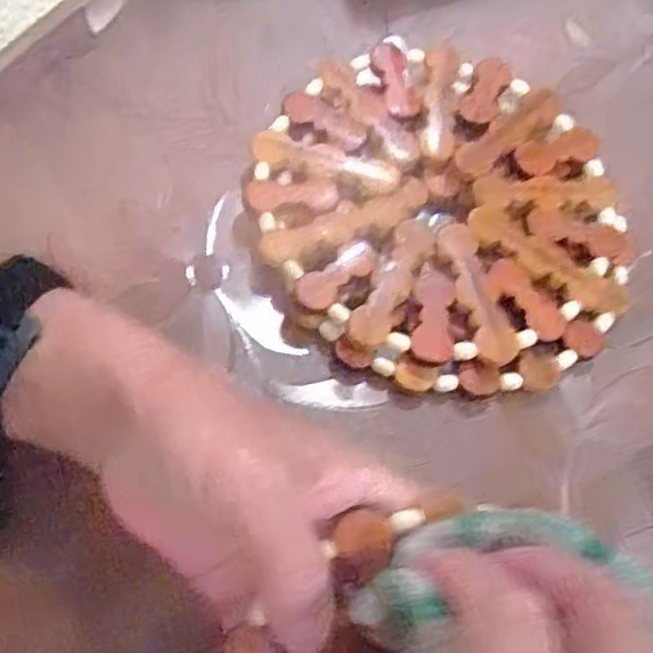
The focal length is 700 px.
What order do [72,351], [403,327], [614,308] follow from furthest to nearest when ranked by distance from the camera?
[614,308], [403,327], [72,351]

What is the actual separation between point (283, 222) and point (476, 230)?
0.278ft

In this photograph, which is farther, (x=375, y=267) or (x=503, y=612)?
(x=375, y=267)

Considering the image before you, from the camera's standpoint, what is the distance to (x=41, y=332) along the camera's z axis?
0.223 metres

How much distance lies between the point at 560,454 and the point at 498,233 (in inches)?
3.94

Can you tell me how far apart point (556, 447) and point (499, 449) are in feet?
0.079

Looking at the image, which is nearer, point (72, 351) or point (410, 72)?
point (72, 351)

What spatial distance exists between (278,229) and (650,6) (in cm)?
25.2

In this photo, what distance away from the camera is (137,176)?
1.124ft

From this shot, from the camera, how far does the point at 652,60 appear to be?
0.436m

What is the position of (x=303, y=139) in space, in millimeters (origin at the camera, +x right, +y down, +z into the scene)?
(-14, -82, 352)

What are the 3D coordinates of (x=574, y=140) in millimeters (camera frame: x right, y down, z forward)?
(108, -79, 381)

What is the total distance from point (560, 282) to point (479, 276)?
0.035 m

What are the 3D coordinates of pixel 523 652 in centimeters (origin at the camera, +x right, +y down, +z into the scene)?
(4.4, 7.4, 16.1)

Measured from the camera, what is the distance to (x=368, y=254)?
0.327m

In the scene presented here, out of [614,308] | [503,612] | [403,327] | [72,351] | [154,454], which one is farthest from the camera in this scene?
[614,308]

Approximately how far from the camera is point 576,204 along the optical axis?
1.190 feet

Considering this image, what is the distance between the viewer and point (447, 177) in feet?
1.181

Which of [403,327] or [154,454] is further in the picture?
[403,327]

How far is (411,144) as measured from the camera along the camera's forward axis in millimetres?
362

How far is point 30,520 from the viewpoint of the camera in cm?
23.7

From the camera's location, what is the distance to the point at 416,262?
330 millimetres

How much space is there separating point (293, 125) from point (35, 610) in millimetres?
244
